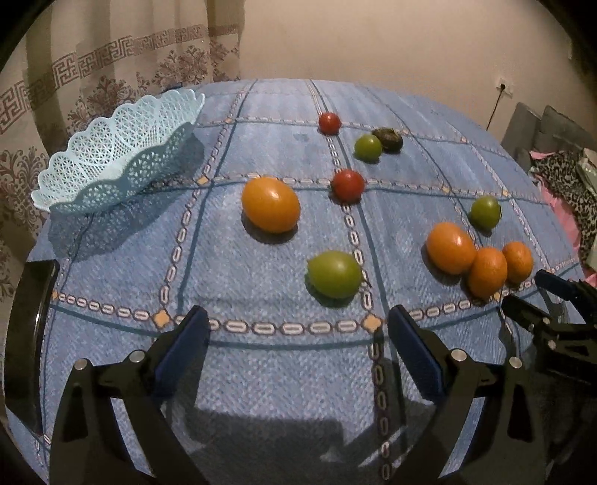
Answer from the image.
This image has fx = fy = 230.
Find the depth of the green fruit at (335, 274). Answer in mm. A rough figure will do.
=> 121 millimetres
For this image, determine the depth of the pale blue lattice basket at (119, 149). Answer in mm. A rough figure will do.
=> 216 millimetres
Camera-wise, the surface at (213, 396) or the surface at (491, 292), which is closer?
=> the surface at (213, 396)
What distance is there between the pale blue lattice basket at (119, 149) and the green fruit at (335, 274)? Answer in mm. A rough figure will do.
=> 305 millimetres
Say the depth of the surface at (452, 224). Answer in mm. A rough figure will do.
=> 143 millimetres
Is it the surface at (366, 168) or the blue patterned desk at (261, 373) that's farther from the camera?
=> the surface at (366, 168)
